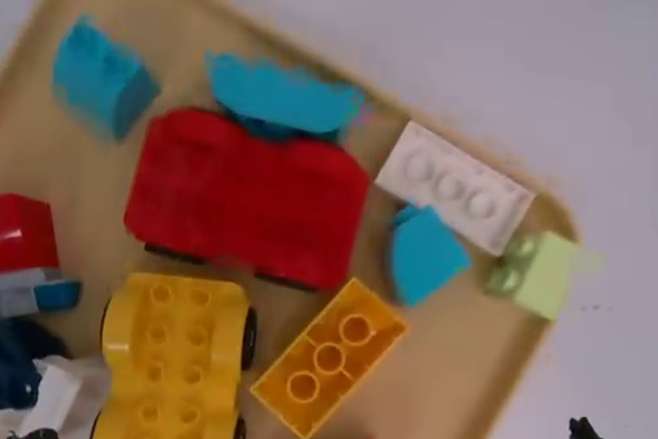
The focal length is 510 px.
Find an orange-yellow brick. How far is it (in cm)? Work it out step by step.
Position in the image: (329, 358)
Endpoints: (277, 416), (382, 301)
Span in pixels = sqrt((382 - 277)^2 + (416 - 301)^2) = 156 px
Physical span: about 6.6 cm
Depth = focal length * physical span / span in pixels = 510 * 6.6 / 156 = 21.6 cm
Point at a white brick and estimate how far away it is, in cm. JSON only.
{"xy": [454, 188], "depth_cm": 22.7}
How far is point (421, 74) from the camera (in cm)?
23.8
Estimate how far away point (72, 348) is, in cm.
23.5
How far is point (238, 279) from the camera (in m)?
0.234
